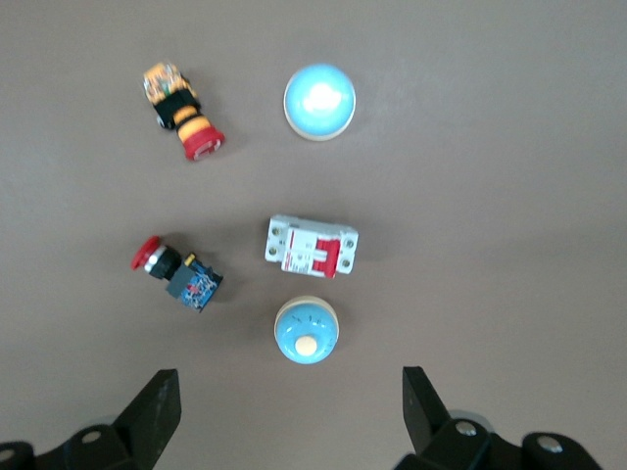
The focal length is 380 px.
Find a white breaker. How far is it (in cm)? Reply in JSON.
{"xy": [308, 247], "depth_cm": 30.3}
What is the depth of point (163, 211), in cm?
36.2
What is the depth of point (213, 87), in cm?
34.2
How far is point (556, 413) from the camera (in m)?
0.410
